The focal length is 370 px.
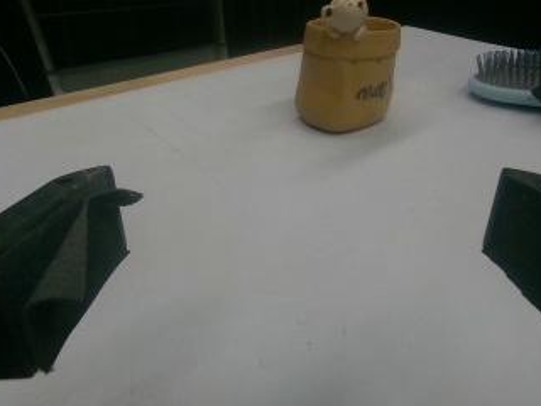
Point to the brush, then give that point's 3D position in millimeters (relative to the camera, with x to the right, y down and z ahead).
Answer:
(519, 71), at (346, -182, 491)

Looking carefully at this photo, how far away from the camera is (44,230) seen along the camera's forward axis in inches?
2.54

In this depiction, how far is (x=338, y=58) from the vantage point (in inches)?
14.56

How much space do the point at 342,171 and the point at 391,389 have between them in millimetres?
209

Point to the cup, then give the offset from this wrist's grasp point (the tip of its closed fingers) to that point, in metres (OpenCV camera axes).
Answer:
(345, 80), offset (0.070, -0.124, 0.274)

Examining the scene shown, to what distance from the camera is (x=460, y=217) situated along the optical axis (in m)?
0.29

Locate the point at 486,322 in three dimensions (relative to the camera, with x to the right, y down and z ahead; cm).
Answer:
(13.0, 7.2, 21.5)

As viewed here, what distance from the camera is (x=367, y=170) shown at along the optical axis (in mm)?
353

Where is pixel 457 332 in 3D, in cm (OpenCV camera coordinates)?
(11.0, 7.7, 21.1)

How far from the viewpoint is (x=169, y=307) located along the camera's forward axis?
232 millimetres

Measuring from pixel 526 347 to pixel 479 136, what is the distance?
273 mm

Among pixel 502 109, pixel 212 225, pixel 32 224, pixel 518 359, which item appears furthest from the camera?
pixel 502 109

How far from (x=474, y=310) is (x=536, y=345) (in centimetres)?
3.6

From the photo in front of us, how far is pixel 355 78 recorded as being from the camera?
38.0 centimetres

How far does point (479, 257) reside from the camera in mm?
257

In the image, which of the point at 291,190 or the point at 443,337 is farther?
the point at 291,190

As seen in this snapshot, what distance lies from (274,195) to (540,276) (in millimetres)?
259

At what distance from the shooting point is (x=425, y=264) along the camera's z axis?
25.5cm

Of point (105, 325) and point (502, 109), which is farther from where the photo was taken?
point (502, 109)
